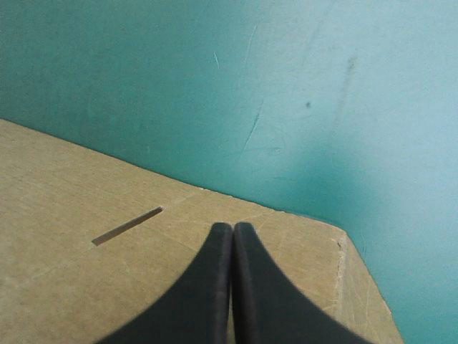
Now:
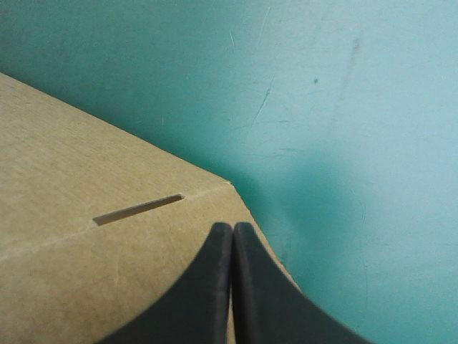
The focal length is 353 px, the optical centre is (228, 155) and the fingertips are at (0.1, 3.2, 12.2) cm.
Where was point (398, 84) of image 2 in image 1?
[399, 107]
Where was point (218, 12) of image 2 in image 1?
[201, 34]
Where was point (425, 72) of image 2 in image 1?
[428, 93]
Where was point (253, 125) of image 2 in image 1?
[243, 152]
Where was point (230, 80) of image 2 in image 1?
[216, 105]
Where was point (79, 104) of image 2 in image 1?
[61, 133]
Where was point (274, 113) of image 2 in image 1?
[264, 140]
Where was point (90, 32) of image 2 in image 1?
[69, 57]
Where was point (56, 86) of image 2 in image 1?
[36, 116]
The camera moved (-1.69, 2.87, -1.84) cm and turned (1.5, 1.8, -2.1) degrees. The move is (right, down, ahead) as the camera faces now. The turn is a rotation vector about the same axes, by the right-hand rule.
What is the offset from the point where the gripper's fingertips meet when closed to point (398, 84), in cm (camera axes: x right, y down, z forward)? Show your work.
Match in image 1: (399, 107)
Lens distortion: small
Corrected for the turn = (399, 107) rotated by (-1.5, -1.8, 2.1) degrees = (386, 123)
Parallax in y = 123 - 84 = 39 px
Pixels from centre = 123 - 155 = -32 px
Depth = (focal length * move down - pixels from centre * move ahead) / parallax = (353 * 2.87 - (-32) * (-1.84)) / 39 = (1013.11 - 58.88) / 39 = 954.23 / 39 = 24.5 cm
Right of the camera = (x - centre x) * depth / focal length = (398 - 228) * 24.5 / 353 = 11.8 cm
Down from the camera = (y - centre y) * depth / focal length = (84 - 155) * 24.5 / 353 = -4.9 cm
From the fingertips = (right, down, depth) - fingertips = (11.8, -4.9, 24.5) - (0.1, 3.2, 12.2) = (11.7, -8.1, 12.3) cm
If I closed now, would that point be between the fingertips? no
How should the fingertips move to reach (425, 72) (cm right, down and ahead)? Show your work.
Match in image 1: (428, 93)
Lens distortion: small
Corrected for the turn = (428, 93) rotated by (-1.5, -1.8, 2.1) degrees = (415, 110)
Parallax in y = 110 - 72 = 38 px
Pixels from centre = 110 - 155 = -45 px
Depth = (focal length * move down - pixels from centre * move ahead) / parallax = (353 * 2.87 - (-45) * (-1.84)) / 38 = (1013.11 - 82.8) / 38 = 930.31 / 38 = 24.5 cm
Right of the camera ≈ 13.6 cm
Down from the camera ≈ -5.6 cm
From the fingertips = (right, down, depth) - fingertips = (13.6, -5.6, 24.5) - (0.1, 3.2, 12.2) = (13.5, -8.8, 12.3) cm
If I closed now, would that point be between the fingertips? no
